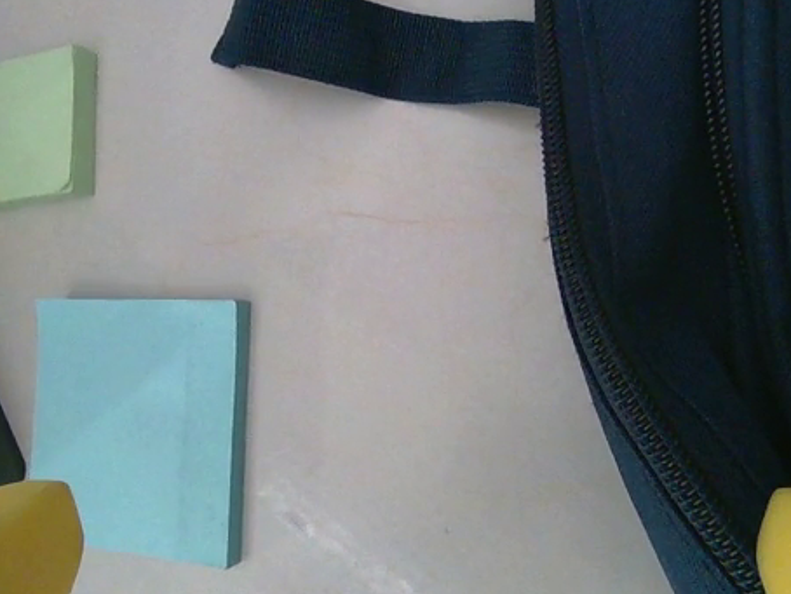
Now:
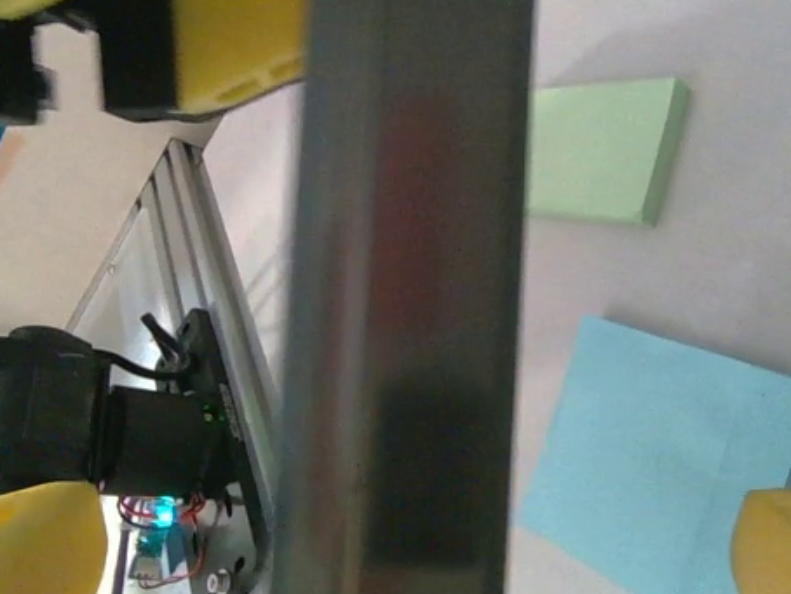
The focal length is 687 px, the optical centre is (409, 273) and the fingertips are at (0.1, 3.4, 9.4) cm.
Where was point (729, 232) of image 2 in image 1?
[152, 184]
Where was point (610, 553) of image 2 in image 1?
[114, 523]
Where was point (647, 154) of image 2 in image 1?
[62, 124]
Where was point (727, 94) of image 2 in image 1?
[125, 54]
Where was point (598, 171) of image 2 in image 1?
[18, 152]
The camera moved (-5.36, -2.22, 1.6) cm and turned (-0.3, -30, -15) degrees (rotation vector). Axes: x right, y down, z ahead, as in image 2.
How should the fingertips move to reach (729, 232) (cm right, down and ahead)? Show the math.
In image 1: (152, 184)
Lens distortion: small
Corrected for the turn = (152, 184) rotated by (0.3, 30, 15) degrees = (551, 170)
Shift in x = 551 − 729 = -178 px
Pixels from centre = 551 − 409 = 142 px
Depth = (focal length × move right − pixels from centre × move ahead) ÷ shift = (687 × (-5.36) − 142 × 1.6) ÷ (-178) = (-3682.32 − 227.2) ÷ (-178) = -3909.52 ÷ (-178) = 22.0 cm
Right of the camera = (x − centre x) × depth ÷ focal length = (729 − 409) × 22.0 ÷ 687 = 10.2 cm
Down from the camera = (y − centre y) × depth ÷ focal length = (232 − 273) × 22.0 ÷ 687 = -1.3 cm
Offset = (right, down, depth) − fingertips = (10.2, -1.3, 22.0) − (0.1, 3.4, 9.4) = (10.1, -4.7, 12.6) cm
Between the fingers? no
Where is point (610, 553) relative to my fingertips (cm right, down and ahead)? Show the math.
In image 1: (114, 523)
Lens distortion: small
Corrected for the turn = (114, 523) rotated by (0.3, 30, 15) degrees = (439, 464)
Shift in x = 439 − 610 = -171 px
Pixels from centre = 439 − 409 = 30 px
Depth = (focal length × move right − pixels from centre × move ahead) ÷ shift = (687 × (-5.36) − 30 × 1.6) ÷ (-171) = (-3682.32 − 48) ÷ (-171) = -3730.32 ÷ (-171) = 21.8 cm
Right of the camera = (x − centre x) × depth ÷ focal length = (610 − 409) × 21.8 ÷ 687 = 6.4 cm
Down from the camera = (y − centre y) × depth ÷ focal length = (553 − 273) × 21.8 ÷ 687 = 8.9 cm
Offset = (right, down, depth) − fingertips = (6.4, 8.9, 21.8) − (0.1, 3.4, 9.4) = (6.3, 5.5, 12.4) cm
Between the fingers? no
